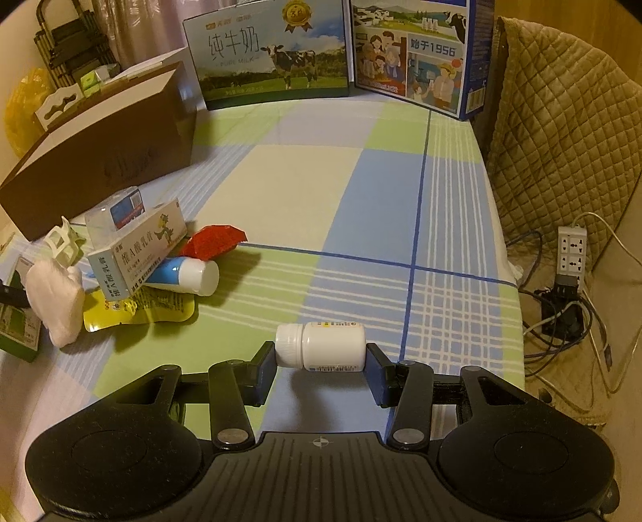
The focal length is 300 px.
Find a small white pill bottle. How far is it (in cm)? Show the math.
Pixel: (315, 347)
Edge pixels: (275, 346), (365, 346)
Span in pixels = 365 - 275 = 90 px
Real span ~ 4.1 cm
Distance from the camera = focal length * real span / span in pixels = 300 * 4.1 / 90 = 13.7 cm
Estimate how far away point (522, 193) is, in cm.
50.5
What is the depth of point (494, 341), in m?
0.185
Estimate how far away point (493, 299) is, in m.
0.206
